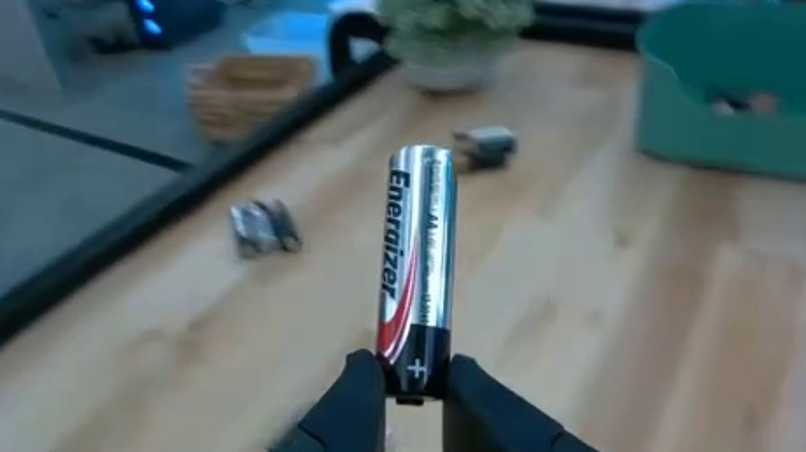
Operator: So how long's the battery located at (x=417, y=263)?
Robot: ~49 mm
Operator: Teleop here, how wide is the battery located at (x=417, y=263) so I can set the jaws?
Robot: ~13 mm
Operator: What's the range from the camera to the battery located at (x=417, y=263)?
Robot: ~105 mm
